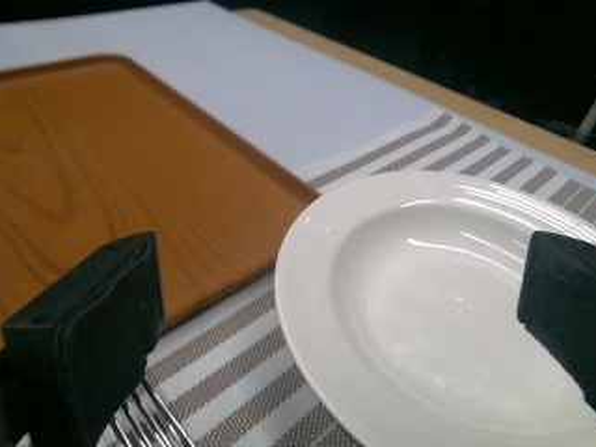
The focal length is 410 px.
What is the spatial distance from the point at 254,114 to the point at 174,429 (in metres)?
0.305

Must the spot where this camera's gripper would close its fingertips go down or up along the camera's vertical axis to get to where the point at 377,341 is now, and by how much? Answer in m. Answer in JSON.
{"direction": "down", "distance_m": 0.055}

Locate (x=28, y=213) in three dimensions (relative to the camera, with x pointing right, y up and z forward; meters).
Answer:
(-0.183, 0.007, 0.276)

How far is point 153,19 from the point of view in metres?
0.613

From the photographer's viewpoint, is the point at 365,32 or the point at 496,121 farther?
the point at 365,32

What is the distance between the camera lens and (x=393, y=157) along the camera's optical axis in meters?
0.364

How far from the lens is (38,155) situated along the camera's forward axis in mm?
327

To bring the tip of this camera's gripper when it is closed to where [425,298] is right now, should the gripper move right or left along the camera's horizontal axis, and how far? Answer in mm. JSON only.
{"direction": "right", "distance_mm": 64}

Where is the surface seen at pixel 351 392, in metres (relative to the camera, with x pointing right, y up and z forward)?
(0.022, -0.069, 0.165)

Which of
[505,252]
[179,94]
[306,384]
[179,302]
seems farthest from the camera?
[179,94]

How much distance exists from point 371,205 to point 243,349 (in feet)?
0.390

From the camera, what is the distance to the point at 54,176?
0.309 m

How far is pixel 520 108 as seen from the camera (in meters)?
1.673

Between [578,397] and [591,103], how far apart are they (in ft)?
5.646

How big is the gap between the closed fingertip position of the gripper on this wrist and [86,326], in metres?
0.066

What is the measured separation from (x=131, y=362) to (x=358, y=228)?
187 millimetres

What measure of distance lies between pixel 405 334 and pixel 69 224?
0.224m

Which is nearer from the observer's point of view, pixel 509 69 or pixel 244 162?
pixel 244 162

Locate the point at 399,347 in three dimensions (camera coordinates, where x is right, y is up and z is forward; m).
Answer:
(0.053, -0.065, 0.211)

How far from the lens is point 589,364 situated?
0.245 feet

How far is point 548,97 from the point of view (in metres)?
1.598

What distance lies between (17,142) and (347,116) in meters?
0.300

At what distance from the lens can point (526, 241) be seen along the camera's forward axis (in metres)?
0.255

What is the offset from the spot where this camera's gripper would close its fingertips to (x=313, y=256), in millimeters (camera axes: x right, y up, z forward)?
(-1, -11, 110)

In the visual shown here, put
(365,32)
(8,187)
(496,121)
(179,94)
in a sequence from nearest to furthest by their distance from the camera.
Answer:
1. (8,187)
2. (179,94)
3. (496,121)
4. (365,32)

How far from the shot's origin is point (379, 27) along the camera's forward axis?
59.37 inches

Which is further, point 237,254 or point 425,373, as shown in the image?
point 237,254
